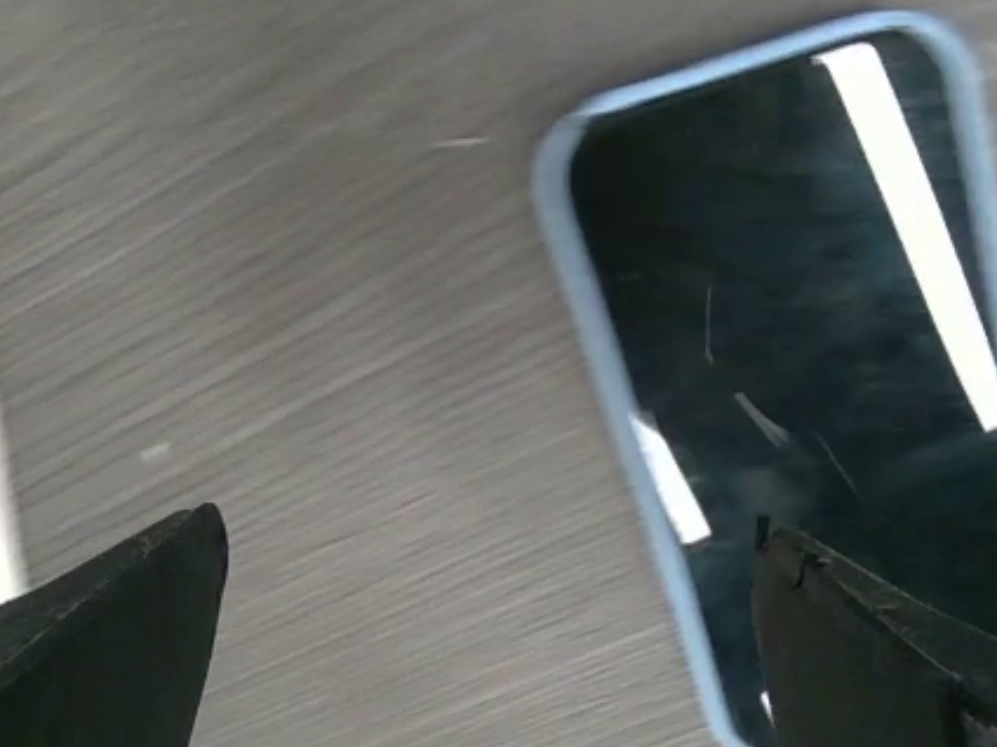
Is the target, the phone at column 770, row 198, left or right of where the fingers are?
To line up with the phone at column 770, row 198, the gripper must shift right.
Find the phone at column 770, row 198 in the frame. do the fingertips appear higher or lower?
The fingertips are lower in the frame.
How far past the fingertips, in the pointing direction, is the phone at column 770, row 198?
For the fingertips to be even with the phone at column 770, row 198, the arm must advance 2.7 in.
